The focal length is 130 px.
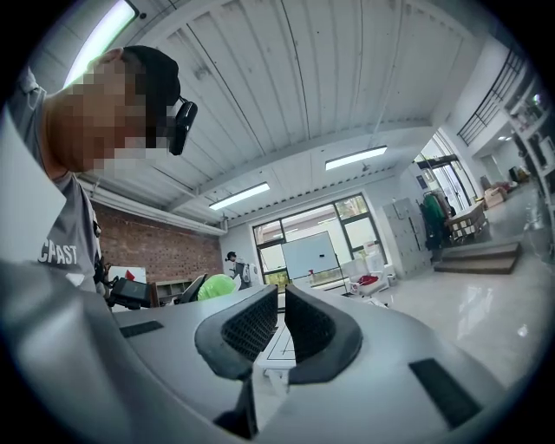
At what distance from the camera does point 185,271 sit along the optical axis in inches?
95.99

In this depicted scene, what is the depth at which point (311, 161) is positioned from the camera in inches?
90.91

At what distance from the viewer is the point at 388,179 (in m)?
3.110

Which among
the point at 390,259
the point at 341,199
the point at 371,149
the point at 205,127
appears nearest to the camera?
the point at 205,127

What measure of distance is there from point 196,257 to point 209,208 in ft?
4.146

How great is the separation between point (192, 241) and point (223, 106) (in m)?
3.010

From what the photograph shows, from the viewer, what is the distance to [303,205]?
3.630m

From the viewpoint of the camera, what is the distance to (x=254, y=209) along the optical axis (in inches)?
147.29

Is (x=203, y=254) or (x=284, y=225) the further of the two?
(x=284, y=225)

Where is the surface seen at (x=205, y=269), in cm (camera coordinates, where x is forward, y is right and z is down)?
(302.5, -188.8, 124.2)

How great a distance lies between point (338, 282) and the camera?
290.5 cm

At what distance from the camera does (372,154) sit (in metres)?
1.812

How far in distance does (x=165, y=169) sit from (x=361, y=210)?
4.566 meters

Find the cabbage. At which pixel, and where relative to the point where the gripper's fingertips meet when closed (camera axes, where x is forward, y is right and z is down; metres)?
(214,288), offset (0.117, -0.116, 0.077)

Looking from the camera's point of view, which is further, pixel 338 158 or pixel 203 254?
pixel 203 254

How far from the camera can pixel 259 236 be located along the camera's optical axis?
4024 mm

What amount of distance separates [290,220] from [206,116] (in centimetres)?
325.3

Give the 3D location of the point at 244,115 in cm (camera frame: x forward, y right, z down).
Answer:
(122.8, -37.6, -120.3)
